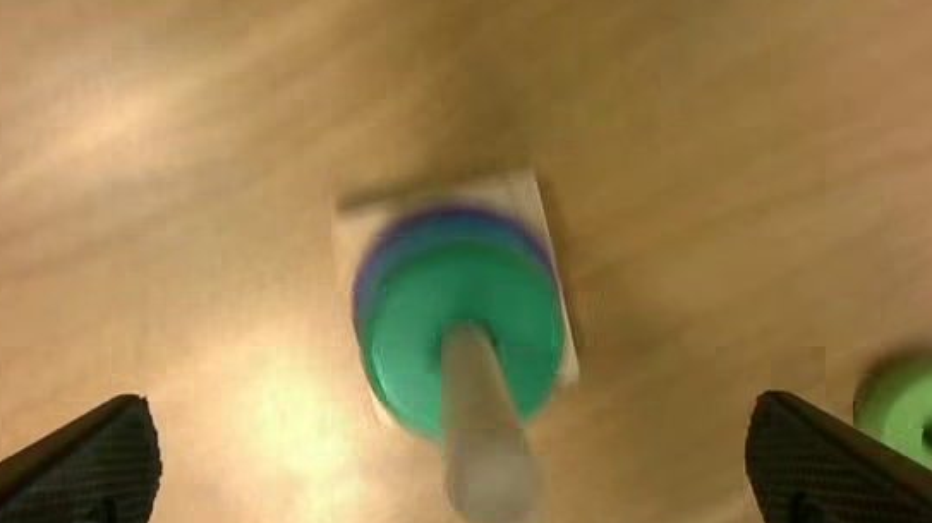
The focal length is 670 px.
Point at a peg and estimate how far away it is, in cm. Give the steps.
Pixel: (484, 424)
Opposite edges: (440, 443), (516, 415)
Size in the image = sqrt((516 - 440)^2 + (443 - 415)^2) = 81 px
Physical size: about 1.4 cm
Distance = focal length * physical size / size in the image = 670 * 1.4 / 81 = 11.6 cm
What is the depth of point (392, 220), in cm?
25.6
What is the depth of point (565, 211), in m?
0.283
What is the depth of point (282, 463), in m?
0.285
